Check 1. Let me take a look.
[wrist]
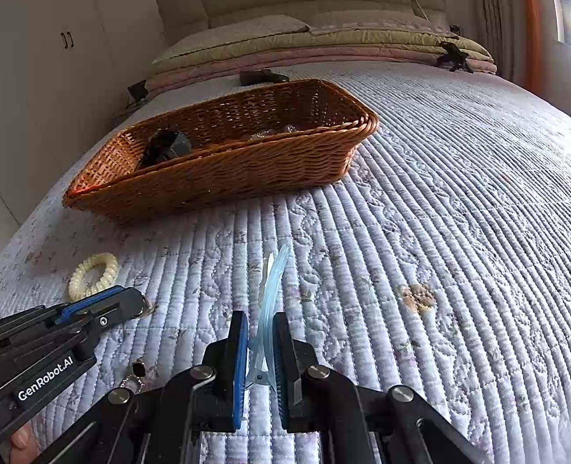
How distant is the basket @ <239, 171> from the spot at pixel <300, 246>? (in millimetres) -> 75
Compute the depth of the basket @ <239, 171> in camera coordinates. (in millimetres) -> 206
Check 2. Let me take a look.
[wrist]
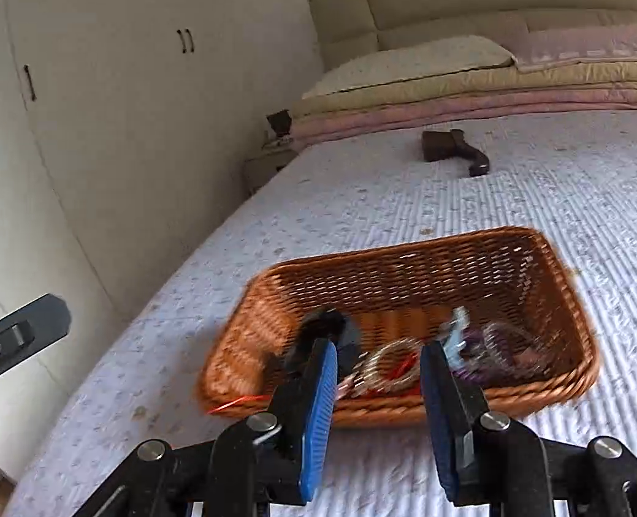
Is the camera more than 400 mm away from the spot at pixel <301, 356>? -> no
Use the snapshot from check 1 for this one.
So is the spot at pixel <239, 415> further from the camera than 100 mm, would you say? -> no
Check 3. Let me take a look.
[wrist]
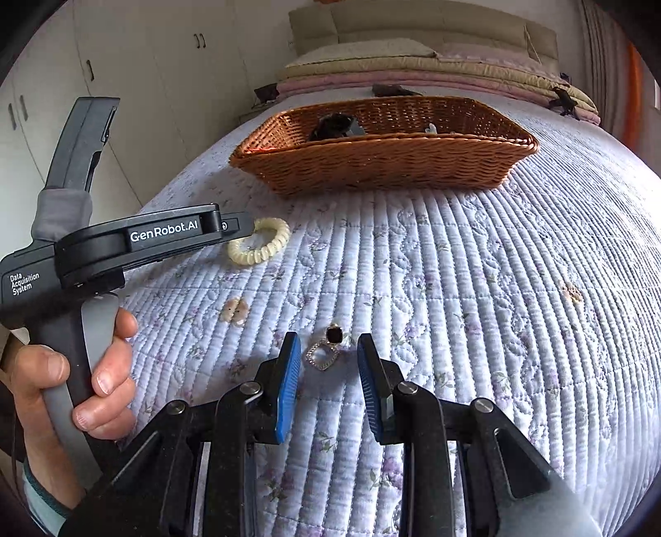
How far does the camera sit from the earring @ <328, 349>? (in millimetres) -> 133
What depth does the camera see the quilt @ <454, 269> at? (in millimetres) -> 154
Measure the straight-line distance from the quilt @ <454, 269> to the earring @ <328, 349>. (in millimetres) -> 96
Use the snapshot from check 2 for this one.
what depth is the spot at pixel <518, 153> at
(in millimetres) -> 662
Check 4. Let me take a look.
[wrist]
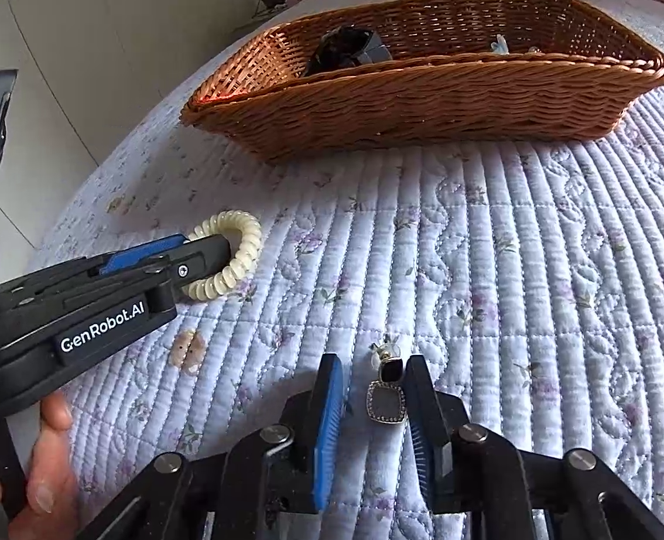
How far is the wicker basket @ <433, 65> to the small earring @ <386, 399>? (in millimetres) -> 140
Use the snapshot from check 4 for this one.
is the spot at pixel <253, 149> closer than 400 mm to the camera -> yes
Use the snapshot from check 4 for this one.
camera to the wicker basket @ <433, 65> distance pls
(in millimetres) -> 138
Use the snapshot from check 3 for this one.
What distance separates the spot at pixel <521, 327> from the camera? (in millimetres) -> 115
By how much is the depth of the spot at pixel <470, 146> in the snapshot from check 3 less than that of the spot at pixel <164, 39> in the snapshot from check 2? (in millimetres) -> 1214
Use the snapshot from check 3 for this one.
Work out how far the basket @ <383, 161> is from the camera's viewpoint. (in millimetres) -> 189
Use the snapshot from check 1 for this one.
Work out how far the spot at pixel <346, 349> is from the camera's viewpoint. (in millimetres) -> 130
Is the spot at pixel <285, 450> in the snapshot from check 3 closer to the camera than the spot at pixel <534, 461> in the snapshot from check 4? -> no
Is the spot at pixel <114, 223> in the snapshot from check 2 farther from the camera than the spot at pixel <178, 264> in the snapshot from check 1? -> yes
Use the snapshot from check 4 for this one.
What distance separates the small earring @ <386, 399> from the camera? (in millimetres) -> 117
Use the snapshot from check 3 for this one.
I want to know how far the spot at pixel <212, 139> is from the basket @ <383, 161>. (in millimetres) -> 1582
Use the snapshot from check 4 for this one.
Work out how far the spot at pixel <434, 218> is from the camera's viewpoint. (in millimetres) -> 161
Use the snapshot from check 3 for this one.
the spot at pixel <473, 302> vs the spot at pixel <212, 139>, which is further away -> spot at pixel <212, 139>
